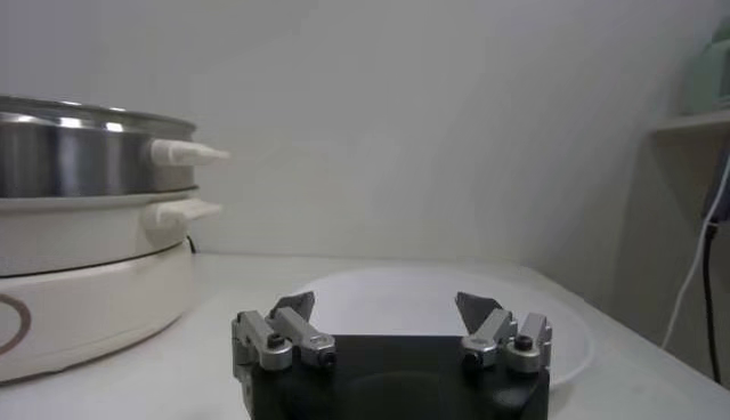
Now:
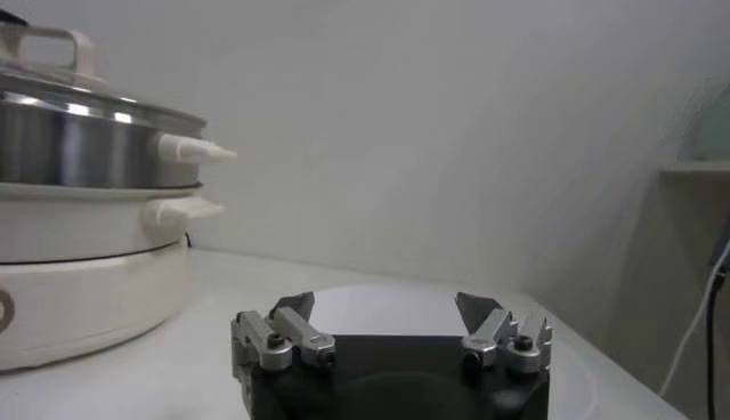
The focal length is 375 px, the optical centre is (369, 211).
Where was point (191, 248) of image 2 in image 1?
[195, 252]
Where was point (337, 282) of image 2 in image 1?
[340, 271]
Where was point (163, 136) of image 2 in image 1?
[155, 141]
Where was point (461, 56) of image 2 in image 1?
[441, 37]
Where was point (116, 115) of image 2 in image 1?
[108, 125]
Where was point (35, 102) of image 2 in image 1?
[30, 119]
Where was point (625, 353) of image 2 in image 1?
[630, 314]
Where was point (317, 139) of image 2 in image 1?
[307, 134]
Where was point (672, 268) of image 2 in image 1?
[669, 227]
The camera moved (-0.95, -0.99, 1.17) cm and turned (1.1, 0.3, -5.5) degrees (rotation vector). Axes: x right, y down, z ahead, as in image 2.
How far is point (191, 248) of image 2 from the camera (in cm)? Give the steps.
Same point in image 1: (195, 252)
Lens distortion: small
With the camera's turn undone = (195, 252) rotated by (-1.1, -0.3, 5.5) degrees = (189, 242)
Shift in y = 242 − 248 = -6 px, too small to triangulate
Estimated depth ≈ 71.1 cm
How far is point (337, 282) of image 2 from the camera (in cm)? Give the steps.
Same point in image 1: (340, 271)
Lens distortion: small
With the camera's turn undone = (340, 271) rotated by (-1.1, -0.3, 5.5) degrees = (332, 275)
Shift in y = 275 − 282 = -7 px, too small to triangulate
Estimated depth ≈ 63.4 cm
